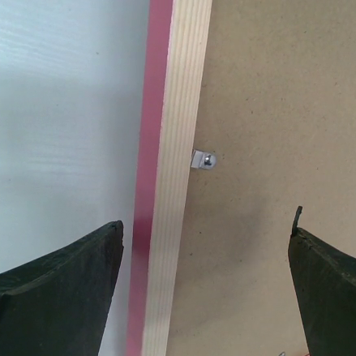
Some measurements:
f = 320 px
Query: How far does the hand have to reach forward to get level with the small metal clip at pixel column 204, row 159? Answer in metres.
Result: 0.030
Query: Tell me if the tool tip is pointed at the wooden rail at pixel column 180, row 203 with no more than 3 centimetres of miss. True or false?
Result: true
